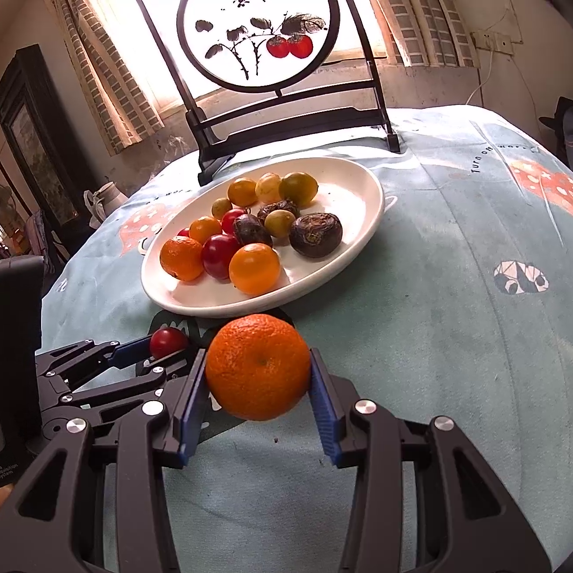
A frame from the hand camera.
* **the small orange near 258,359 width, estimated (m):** 0.041
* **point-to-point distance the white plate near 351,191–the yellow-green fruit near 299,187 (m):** 0.056
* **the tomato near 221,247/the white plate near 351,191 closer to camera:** tomato
